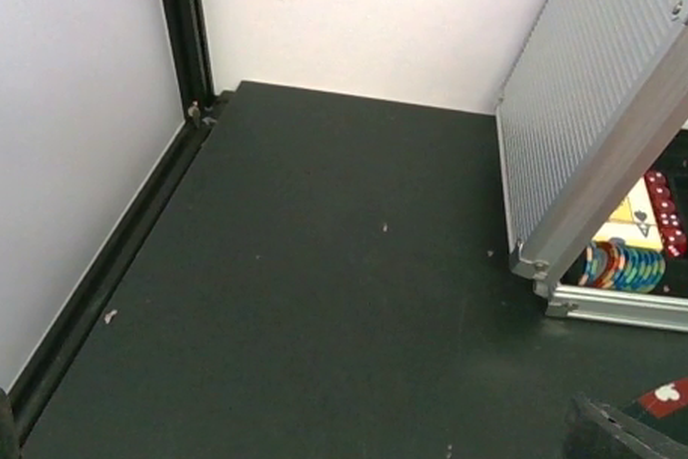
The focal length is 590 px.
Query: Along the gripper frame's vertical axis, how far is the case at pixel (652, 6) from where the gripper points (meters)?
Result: up by 0.045
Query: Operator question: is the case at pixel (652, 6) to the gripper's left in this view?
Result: no
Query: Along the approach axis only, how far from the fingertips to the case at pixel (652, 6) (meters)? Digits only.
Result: 0.243
